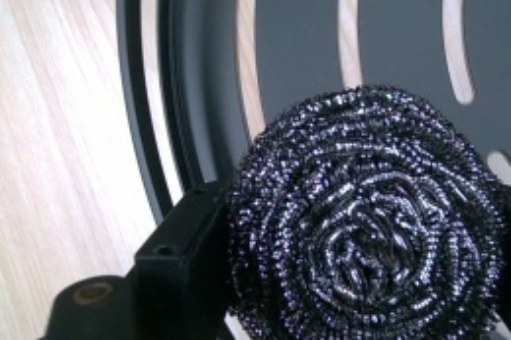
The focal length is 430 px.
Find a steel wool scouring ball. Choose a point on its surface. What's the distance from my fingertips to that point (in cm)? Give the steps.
Where the fingertips would meet: pixel (347, 201), depth ≈ 11.2 cm
Steel wool scouring ball: pixel (364, 195), depth ≈ 6.8 cm
Forward = object depth - fingertip depth = 6.8 - 11.2 = -4.4 cm
Right of the fingertips ≈ -0.1 cm
Down from the fingertips ≈ -0.4 cm
Straight-line distance = sqrt(forward^2 + right^2 + down^2) = sqrt((-4.4)^2 + (-0.1)^2 + (-0.4)^2) = 4.4 cm
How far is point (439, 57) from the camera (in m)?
0.16
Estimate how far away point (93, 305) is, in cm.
6.1
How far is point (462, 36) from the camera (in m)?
0.16
